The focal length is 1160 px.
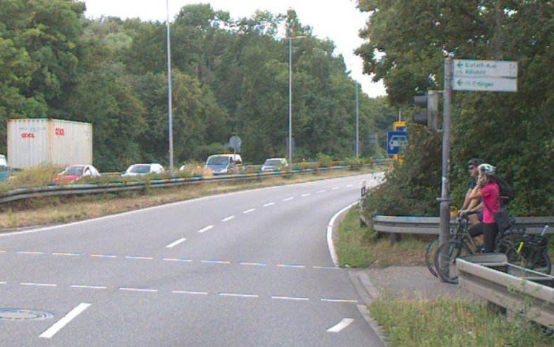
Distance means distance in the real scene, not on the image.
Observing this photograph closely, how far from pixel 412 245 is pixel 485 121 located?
2793 millimetres

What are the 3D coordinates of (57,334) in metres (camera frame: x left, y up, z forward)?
(2.14, -1.49, 11.15)

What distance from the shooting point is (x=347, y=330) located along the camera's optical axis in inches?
494

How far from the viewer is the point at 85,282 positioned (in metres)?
16.4

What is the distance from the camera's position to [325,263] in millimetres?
22202

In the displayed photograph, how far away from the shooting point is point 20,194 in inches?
1398

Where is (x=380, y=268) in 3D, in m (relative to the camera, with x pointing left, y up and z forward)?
(-1.86, -1.64, 21.32)

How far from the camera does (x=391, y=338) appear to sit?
11985 millimetres

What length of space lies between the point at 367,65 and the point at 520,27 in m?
21.4

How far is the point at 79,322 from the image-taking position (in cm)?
1225

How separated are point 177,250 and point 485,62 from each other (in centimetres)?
696

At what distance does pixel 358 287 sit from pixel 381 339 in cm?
586

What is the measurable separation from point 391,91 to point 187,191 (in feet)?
53.1

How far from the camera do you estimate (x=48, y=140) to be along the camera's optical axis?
58814 millimetres

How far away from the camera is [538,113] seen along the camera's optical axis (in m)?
24.6

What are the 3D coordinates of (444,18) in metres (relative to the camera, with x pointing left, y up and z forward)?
(-3.29, 2.93, 23.37)

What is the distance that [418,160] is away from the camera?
27.6 meters
